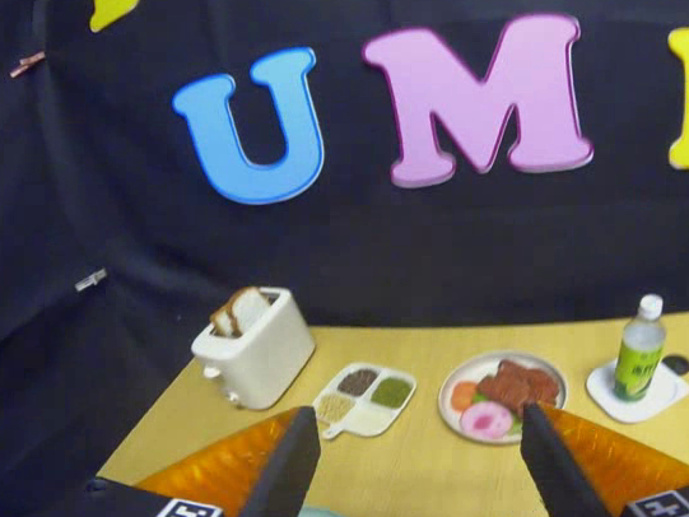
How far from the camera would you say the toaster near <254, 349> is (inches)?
28 in
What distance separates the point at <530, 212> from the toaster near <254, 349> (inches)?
23 in
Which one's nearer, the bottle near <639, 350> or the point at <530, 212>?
the bottle near <639, 350>
